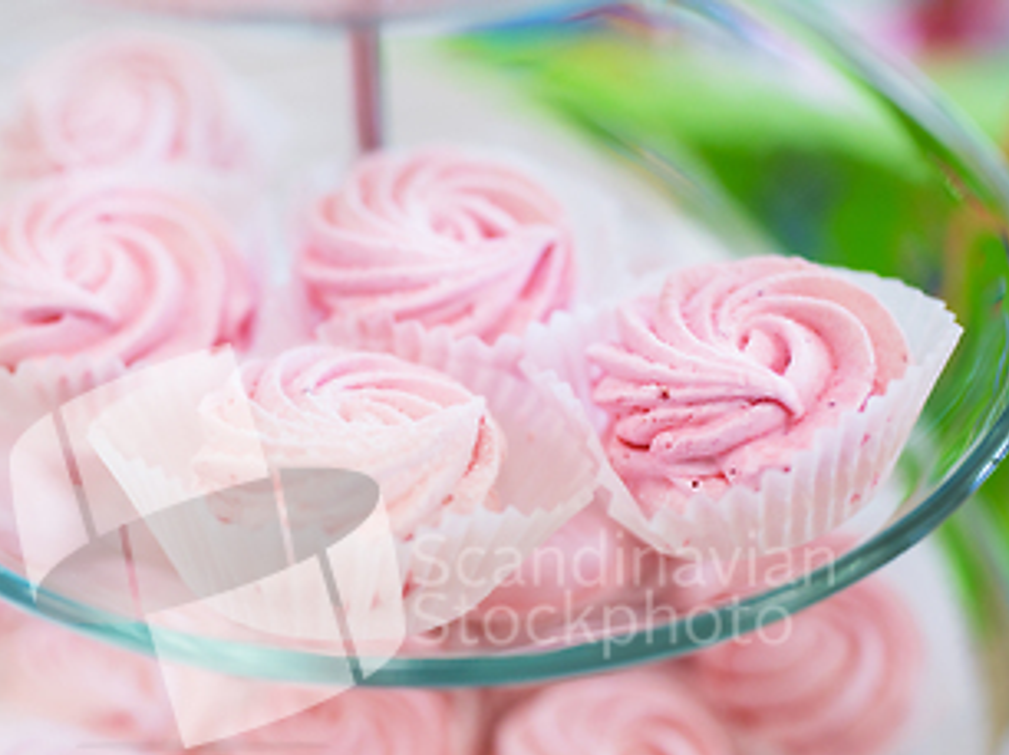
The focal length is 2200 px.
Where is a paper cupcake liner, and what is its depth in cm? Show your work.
Pixel: (806, 473)
Opposite edges: (611, 515), (961, 337)
Size in the image = sqrt((961 - 611)^2 + (515 - 337)^2) = 393 px
Actual size ≈ 6.0 cm
Distance = focal length * actual size / size in the image = 2200 * 6.0 / 393 = 33.6 cm
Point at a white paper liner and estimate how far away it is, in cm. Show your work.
Pixel: (367, 552)
Opposite edges: (117, 479), (552, 532)
Size in the image = sqrt((552 - 117)^2 + (532 - 479)^2) = 438 px
Actual size ≈ 6.6 cm
Distance = focal length * actual size / size in the image = 2200 * 6.6 / 438 = 33.2 cm
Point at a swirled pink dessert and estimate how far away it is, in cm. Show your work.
Pixel: (736, 374)
Opposite edges: (605, 433), (885, 308)
Size in the image = sqrt((885 - 605)^2 + (433 - 308)^2) = 307 px
Actual size ≈ 4.8 cm
Distance = focal length * actual size / size in the image = 2200 * 4.8 / 307 = 34.4 cm
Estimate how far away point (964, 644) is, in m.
0.444
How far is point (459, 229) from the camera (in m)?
0.384
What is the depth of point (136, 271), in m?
0.382
